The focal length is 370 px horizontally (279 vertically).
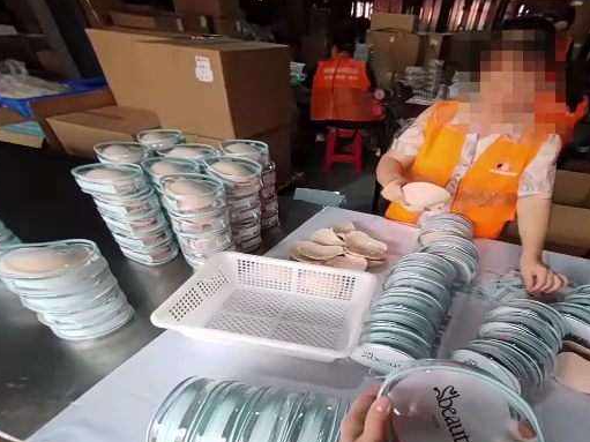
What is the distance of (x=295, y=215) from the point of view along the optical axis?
4.904 feet

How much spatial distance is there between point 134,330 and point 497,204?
109.6cm

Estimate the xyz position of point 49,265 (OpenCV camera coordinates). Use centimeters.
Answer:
(-45.0, 11.8, 75.4)

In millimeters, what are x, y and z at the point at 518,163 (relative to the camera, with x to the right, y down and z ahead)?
(599, -203, 974)

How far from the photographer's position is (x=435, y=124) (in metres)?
1.10

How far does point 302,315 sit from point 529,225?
0.68m

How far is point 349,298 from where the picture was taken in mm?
896

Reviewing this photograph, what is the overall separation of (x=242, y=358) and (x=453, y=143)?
93.6 centimetres

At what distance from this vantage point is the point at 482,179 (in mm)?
1044

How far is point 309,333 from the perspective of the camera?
0.80 metres

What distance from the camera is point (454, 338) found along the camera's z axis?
73.9 cm

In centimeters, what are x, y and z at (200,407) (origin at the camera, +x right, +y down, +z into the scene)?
(-14.5, 37.0, 51.2)

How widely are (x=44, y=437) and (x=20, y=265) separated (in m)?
0.41

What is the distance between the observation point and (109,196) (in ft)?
3.33

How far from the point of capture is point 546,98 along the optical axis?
2407mm

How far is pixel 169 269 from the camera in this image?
1195 millimetres
